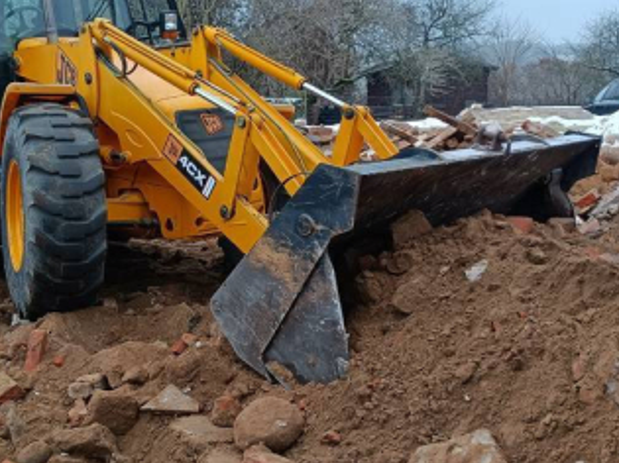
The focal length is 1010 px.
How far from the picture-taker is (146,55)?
18.3ft

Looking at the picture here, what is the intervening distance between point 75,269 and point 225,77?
1.69 m

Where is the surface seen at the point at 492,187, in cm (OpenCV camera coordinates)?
(97, -24, 551)

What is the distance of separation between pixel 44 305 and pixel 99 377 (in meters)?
0.99

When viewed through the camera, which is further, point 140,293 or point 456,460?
point 140,293

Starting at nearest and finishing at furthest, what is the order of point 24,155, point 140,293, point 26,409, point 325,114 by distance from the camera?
point 26,409 → point 24,155 → point 140,293 → point 325,114

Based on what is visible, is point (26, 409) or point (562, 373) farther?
point (26, 409)

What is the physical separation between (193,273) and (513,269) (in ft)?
10.4

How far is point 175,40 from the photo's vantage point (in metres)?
7.25

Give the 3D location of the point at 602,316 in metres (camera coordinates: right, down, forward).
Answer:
(1.14, 0.34, 4.08)

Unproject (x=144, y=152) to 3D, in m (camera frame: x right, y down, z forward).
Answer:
(-0.94, -0.46, 5.70)

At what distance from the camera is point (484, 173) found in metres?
5.32

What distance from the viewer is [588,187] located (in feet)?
29.2

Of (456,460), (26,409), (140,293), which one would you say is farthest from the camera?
(140,293)

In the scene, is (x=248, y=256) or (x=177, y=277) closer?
(x=248, y=256)

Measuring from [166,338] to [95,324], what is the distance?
0.45 metres

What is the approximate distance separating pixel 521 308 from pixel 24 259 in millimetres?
2752

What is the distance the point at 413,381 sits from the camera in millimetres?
4017

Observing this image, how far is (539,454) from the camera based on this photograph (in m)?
3.41

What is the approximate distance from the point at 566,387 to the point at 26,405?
7.99 feet

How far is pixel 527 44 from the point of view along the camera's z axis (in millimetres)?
56797

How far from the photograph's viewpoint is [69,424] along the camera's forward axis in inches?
172

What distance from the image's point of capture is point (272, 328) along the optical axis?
4455 millimetres
